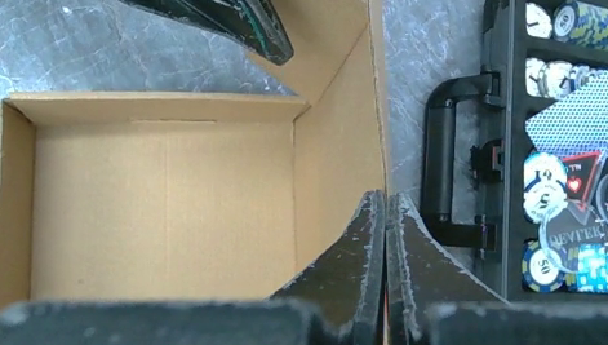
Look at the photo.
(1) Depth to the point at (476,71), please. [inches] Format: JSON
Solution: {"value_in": 19}
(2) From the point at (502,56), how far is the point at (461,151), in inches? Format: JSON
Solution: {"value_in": 4}
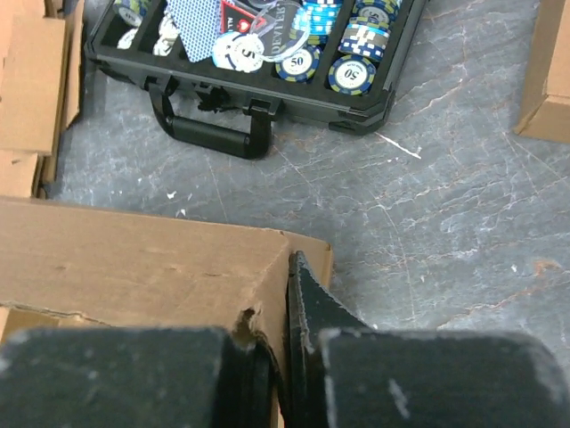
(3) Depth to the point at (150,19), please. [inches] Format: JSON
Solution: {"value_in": 16}
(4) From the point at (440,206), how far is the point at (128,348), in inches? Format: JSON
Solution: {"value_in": 13}
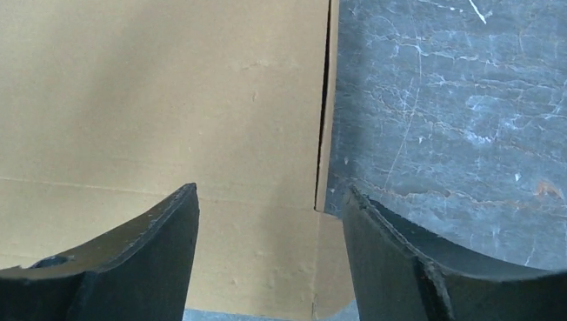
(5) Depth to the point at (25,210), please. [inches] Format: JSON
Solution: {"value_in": 9}
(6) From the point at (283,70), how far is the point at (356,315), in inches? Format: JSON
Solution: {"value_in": 7}
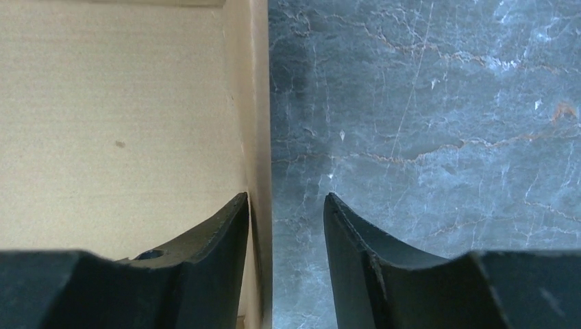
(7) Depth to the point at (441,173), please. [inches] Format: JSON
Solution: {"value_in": 7}
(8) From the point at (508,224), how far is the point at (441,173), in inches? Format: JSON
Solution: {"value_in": 3}
